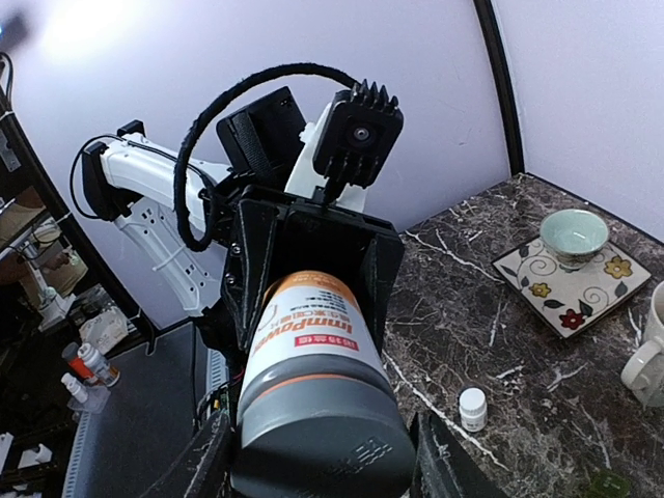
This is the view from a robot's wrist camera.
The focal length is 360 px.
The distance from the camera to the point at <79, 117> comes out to 54.3 cm.
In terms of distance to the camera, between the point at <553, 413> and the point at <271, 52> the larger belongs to the point at <271, 52>.
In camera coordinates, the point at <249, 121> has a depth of 24.8 cm.
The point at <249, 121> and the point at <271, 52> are 44.3 cm apart.
